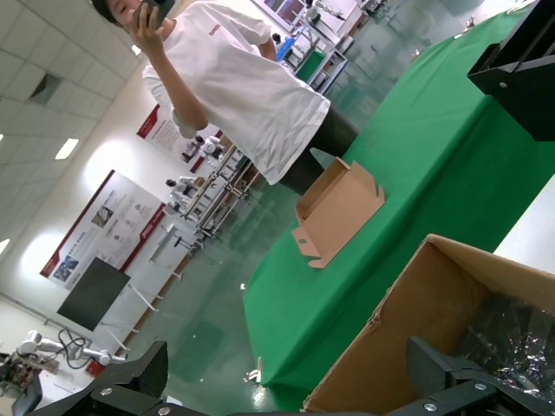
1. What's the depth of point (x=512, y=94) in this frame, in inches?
18.5
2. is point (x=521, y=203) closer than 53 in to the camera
Yes
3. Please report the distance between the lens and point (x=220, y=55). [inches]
47.5
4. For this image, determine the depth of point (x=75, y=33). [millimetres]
5024
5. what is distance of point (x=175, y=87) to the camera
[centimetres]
109.1
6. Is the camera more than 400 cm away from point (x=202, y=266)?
Yes
